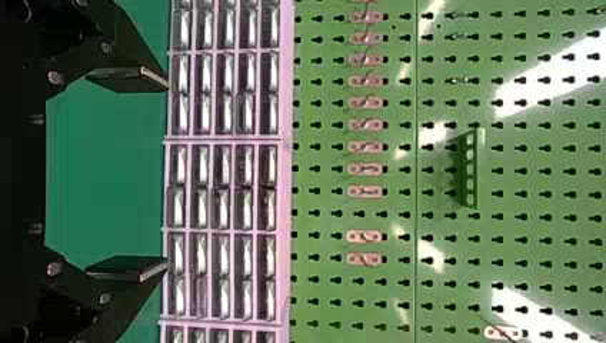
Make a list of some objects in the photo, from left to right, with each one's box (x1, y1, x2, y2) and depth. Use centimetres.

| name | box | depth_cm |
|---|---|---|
| green pegboard | [46, 0, 170, 343] | 42.5 |
| green pegboard | [292, 0, 606, 343] | 65.9 |
| green pegboard holder | [449, 129, 486, 210] | 64.5 |

